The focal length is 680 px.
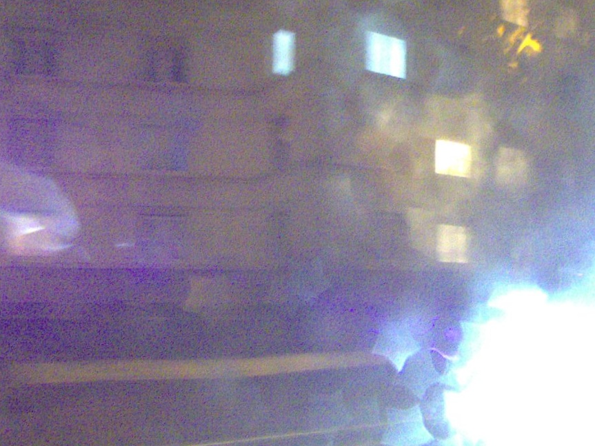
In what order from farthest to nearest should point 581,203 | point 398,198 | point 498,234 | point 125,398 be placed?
point 581,203, point 498,234, point 398,198, point 125,398

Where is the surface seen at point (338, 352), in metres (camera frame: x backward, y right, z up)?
(-12.56, 0.77, -2.33)

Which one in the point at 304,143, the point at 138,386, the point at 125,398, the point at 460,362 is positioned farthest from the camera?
the point at 304,143

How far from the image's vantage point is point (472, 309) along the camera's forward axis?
80.6 ft

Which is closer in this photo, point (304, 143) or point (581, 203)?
point (304, 143)

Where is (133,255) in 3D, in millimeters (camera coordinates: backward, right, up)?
(-23409, -5691, -1089)

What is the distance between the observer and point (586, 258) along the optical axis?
28438mm

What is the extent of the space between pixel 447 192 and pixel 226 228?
7924 mm

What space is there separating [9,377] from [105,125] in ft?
50.6

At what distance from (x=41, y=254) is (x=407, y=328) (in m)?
14.4

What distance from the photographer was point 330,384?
1041cm

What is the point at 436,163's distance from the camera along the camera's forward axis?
78.9ft

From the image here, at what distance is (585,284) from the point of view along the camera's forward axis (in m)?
28.5

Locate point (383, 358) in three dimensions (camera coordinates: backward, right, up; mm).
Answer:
(-13121, 1679, -2532)

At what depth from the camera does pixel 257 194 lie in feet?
78.1

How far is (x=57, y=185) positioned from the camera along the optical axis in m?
23.2

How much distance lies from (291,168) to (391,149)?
4.04m

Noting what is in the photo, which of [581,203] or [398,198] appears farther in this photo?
[581,203]

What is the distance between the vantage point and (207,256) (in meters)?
23.9

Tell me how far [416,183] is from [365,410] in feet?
52.8

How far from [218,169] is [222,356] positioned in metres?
13.6

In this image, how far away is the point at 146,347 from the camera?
423 inches

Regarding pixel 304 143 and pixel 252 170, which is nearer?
pixel 304 143
